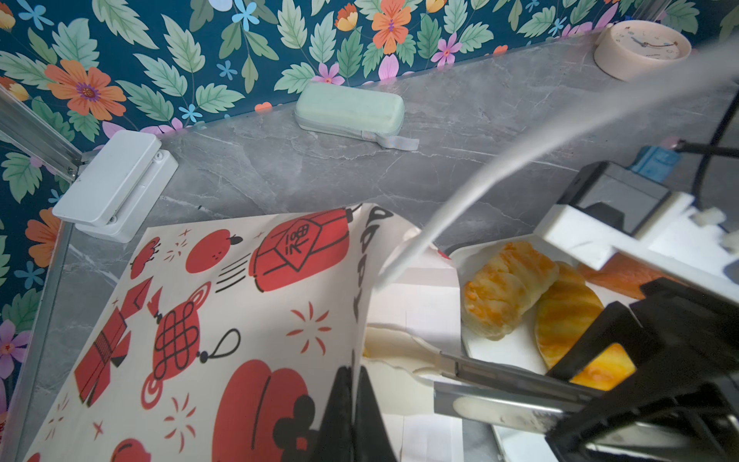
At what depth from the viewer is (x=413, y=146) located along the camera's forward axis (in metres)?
0.39

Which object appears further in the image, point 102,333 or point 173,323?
point 102,333

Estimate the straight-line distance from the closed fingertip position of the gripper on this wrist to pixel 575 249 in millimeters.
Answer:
127

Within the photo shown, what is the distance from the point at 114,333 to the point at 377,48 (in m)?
0.52

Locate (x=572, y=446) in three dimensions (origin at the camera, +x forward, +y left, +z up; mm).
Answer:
(134, -114, -103)

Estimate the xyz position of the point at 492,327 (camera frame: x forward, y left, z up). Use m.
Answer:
(0.249, -0.133, -0.084)

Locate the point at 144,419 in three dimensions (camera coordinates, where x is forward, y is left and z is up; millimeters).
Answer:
(137, 112, -92)

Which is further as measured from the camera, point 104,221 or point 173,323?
point 104,221

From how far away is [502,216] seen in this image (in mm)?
350

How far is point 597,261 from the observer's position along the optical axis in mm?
129

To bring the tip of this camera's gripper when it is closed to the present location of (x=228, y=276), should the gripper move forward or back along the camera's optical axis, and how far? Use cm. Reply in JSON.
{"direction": "forward", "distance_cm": 7.2}

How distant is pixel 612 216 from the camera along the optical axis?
0.12 metres

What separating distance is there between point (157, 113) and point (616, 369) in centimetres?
68.2

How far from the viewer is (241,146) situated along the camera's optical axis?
0.43 metres

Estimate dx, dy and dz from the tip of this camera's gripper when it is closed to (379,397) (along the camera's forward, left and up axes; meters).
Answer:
(0.079, -0.017, -0.052)

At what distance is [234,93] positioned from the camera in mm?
458

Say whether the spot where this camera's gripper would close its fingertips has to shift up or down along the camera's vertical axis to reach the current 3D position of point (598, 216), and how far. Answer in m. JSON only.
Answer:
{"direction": "up", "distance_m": 0.059}

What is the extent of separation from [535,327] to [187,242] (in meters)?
0.35

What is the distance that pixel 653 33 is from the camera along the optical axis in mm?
467

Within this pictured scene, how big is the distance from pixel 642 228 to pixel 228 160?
0.46m

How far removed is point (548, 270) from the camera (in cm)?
27.0

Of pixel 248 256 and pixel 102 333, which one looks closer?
pixel 248 256

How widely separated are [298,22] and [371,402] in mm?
496

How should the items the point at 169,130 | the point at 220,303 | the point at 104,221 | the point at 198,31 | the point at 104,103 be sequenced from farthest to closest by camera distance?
the point at 169,130
the point at 104,103
the point at 198,31
the point at 104,221
the point at 220,303

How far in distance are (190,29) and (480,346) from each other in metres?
0.55

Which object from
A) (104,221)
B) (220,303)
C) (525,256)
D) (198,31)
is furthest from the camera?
(198,31)

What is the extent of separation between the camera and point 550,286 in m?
0.28
